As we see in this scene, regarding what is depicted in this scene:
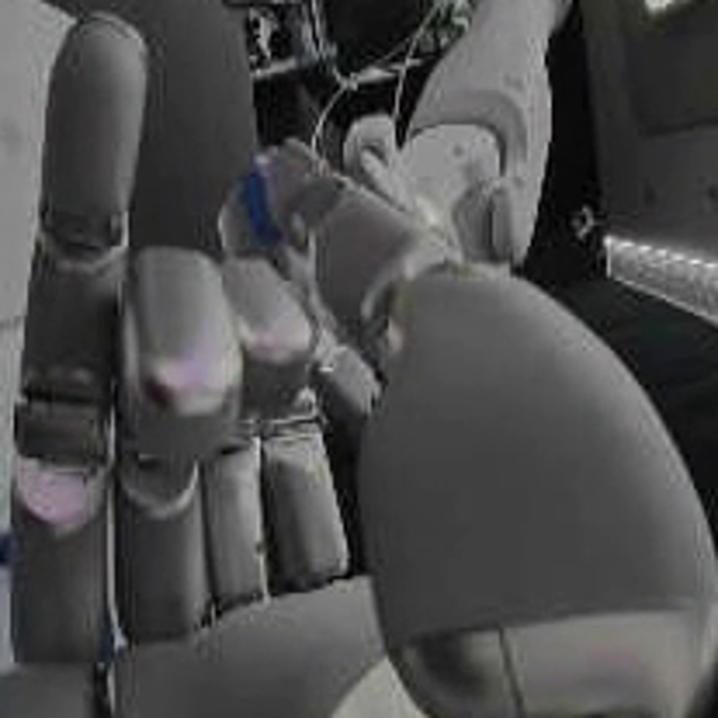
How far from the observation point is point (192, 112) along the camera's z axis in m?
0.483

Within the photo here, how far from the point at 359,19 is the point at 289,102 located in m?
0.352

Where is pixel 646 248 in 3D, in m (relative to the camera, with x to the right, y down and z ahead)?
(1.836, -0.538, 2.631)

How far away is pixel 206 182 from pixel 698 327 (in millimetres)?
2596

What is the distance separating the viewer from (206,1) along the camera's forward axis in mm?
537

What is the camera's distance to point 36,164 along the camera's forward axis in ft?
0.757

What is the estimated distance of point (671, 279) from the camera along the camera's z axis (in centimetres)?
241.3

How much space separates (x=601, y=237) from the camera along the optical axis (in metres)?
3.167

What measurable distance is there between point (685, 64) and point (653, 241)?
950mm

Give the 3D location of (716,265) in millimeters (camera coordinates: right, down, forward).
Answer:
(1818, -348, 1966)

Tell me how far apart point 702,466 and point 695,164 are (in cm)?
147.9

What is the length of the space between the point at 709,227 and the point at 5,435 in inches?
106.30

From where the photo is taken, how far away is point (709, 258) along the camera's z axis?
2.018m

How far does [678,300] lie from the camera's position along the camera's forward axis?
7.804 feet

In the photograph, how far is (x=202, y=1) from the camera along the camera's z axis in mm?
526

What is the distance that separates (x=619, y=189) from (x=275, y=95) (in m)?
2.464

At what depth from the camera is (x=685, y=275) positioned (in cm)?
226.9

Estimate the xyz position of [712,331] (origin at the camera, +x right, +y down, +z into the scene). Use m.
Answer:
(1.861, -0.085, 2.067)
